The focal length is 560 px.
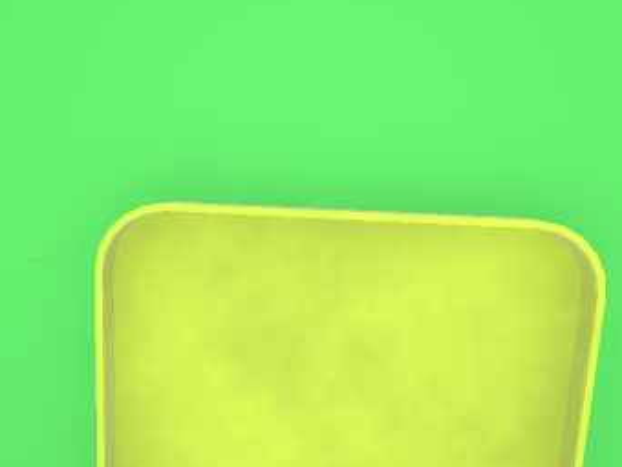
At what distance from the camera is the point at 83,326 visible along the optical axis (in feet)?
0.772

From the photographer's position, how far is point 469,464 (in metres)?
0.237

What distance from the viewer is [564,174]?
228mm

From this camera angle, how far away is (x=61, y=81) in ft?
0.740

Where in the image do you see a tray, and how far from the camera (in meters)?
[335,453], 0.237 meters

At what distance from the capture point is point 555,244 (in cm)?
22.8

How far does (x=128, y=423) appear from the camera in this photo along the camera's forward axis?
23.6cm

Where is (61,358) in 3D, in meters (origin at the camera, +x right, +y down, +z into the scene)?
(-0.109, 0.055, 0.237)

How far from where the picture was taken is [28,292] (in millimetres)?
234

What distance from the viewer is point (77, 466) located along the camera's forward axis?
0.792 ft
